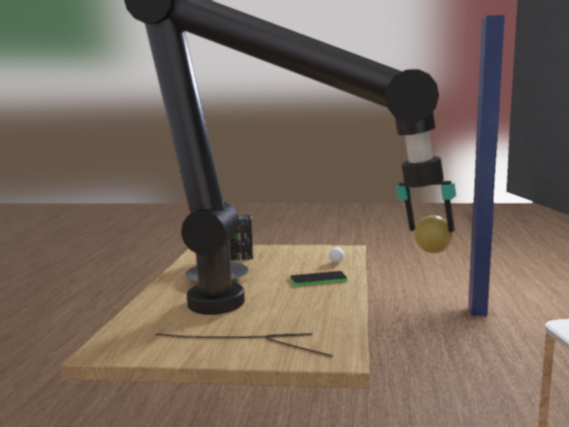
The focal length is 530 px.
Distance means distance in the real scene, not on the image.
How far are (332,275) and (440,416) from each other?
96.4 centimetres

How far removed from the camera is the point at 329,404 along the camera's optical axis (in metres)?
2.07

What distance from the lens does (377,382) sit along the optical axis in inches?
87.12

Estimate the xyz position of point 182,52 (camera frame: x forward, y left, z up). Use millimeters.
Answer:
(1092, 207, 329)

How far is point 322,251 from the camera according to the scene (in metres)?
1.60

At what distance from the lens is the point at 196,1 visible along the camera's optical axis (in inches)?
41.43

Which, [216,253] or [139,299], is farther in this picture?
[139,299]

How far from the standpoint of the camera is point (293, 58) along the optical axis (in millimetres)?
1025

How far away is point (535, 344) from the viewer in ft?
8.09

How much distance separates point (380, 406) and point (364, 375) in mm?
1259

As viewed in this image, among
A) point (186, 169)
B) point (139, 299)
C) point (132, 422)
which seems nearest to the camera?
point (186, 169)

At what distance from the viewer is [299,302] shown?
1214 millimetres

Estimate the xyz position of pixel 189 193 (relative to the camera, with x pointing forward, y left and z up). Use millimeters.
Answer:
(1143, 202, 43)

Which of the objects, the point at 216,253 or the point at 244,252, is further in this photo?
the point at 244,252

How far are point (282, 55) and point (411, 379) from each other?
5.422 ft

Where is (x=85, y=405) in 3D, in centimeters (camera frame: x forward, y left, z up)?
(215.4, 79.0, -76.3)

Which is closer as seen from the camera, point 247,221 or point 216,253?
point 216,253

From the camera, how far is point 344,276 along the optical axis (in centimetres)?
135.3

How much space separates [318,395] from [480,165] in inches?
54.64

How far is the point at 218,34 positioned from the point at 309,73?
0.648 feet

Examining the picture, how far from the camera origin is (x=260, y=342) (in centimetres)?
102.7

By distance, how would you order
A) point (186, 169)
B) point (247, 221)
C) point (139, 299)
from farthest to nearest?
point (247, 221) > point (139, 299) > point (186, 169)

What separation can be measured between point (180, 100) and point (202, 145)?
0.10 m
